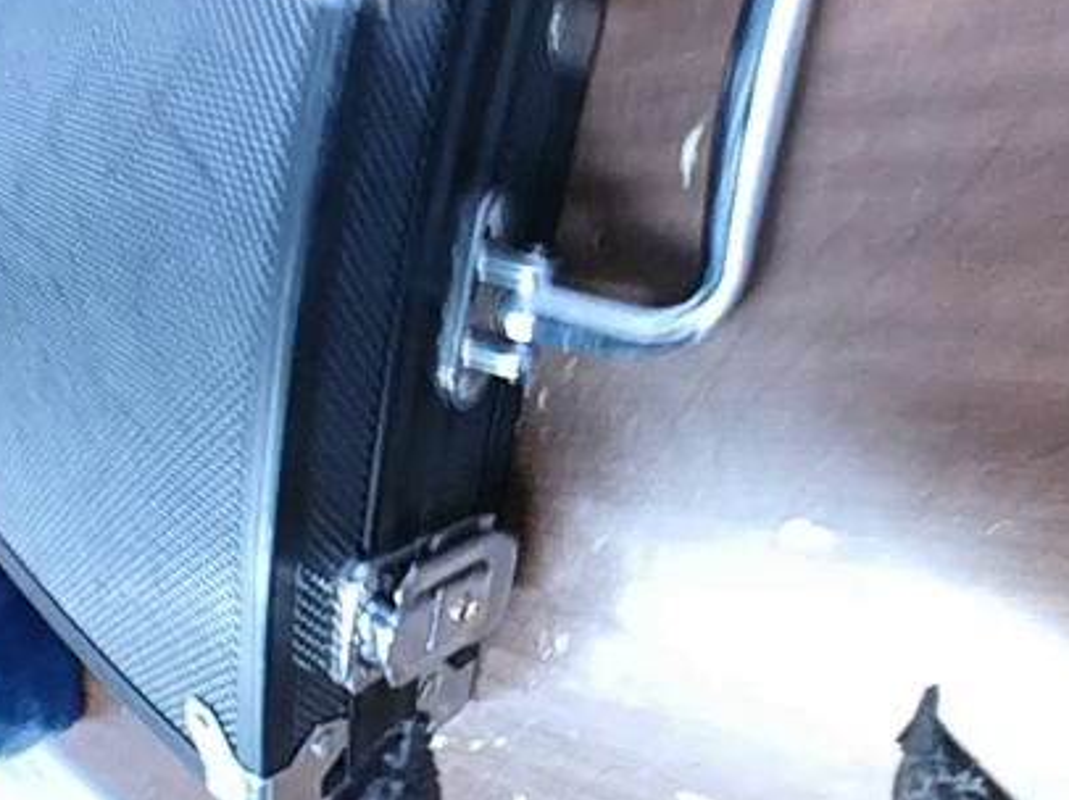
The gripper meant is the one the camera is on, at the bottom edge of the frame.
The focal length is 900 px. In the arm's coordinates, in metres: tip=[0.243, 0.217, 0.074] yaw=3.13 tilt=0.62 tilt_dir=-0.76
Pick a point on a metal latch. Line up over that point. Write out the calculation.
Metal latch: pixel (417, 611)
Going straight down, the gripper lands at: (834, 603)
Gap right in the image ≈ -0.061 m
Gap up in the image ≈ 0.002 m
Image right, in the arm's axes = (cos(yaw), sin(yaw)) = (cos(3.13), sin(3.13)) = (-1.000, 0.012)
Image up, in the arm's axes = (-sin(yaw), cos(yaw)) = (-0.012, -1.000)
Move = gap right * image right + gap up * image up = -0.061 * (-1.000, 0.012) + 0.002 * (-0.012, -1.000) = (0.061, -0.003) m
Target = tip + move = (0.243, 0.217) + (0.061, -0.003) = (0.304, 0.214) m
Distance to move = sqrt(0.061^2 + (-0.003)^2) = 0.061 m
Lined up already (within 0.02 m)? 0.061 >= 0.02, so no
